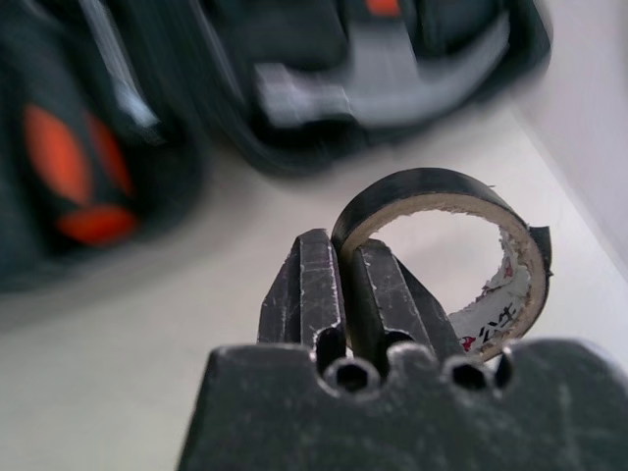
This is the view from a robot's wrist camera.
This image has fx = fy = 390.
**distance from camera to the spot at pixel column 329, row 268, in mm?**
78 mm.

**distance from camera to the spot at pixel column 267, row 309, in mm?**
71 mm.

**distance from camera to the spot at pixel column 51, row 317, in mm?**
168 mm.

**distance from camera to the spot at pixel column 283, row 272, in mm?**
81 mm.

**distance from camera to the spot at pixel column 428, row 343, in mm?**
61 mm.

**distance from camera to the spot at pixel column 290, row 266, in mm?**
82 mm.

